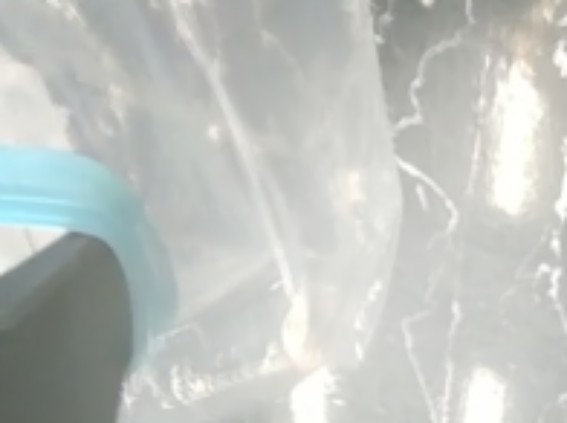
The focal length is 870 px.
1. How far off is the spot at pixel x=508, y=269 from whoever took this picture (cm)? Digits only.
37.2
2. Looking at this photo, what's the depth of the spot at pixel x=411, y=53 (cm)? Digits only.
35.6
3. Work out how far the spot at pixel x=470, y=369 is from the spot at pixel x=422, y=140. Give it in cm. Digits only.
11.4
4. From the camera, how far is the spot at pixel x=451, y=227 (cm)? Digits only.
38.1
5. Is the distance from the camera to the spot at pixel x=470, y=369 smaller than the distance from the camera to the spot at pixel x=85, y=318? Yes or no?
no
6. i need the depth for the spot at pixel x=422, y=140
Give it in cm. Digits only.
37.1
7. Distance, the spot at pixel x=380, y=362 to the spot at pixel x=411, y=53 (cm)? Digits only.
16.4
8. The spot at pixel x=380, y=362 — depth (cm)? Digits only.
44.1
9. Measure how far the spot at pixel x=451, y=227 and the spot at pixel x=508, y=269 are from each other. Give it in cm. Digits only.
3.1
